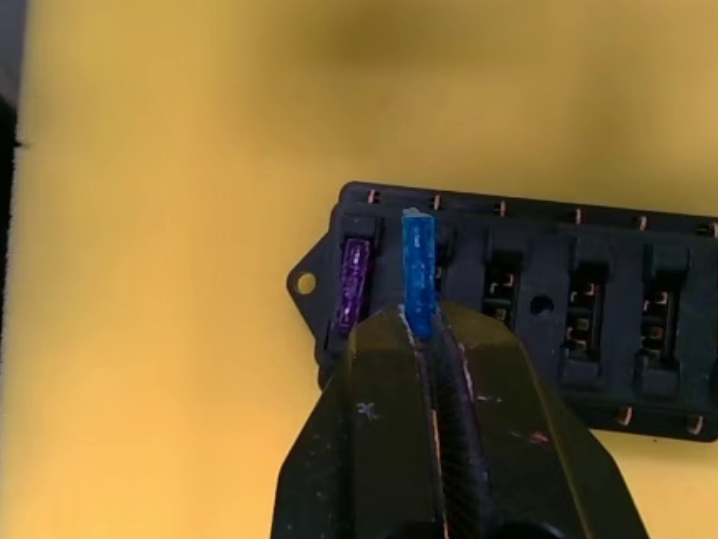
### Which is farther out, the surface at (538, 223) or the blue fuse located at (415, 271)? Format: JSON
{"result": "surface at (538, 223)"}

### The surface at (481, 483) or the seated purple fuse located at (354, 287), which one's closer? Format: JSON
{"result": "surface at (481, 483)"}

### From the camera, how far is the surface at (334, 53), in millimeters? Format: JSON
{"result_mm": 165}

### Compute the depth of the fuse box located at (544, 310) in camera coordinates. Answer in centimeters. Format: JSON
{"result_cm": 12.8}

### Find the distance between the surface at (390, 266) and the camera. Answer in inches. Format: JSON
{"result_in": 5.2}

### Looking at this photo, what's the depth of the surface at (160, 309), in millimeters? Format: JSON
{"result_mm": 163}

